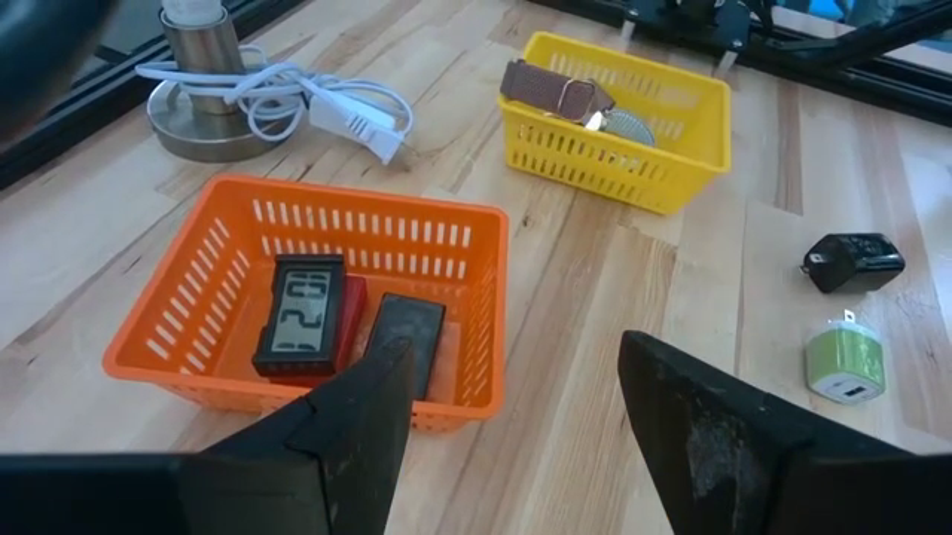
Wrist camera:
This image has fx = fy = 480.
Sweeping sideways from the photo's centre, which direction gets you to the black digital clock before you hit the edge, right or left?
left
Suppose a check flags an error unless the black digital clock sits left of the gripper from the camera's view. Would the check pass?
yes
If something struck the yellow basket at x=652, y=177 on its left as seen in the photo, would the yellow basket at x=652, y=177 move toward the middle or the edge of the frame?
the edge
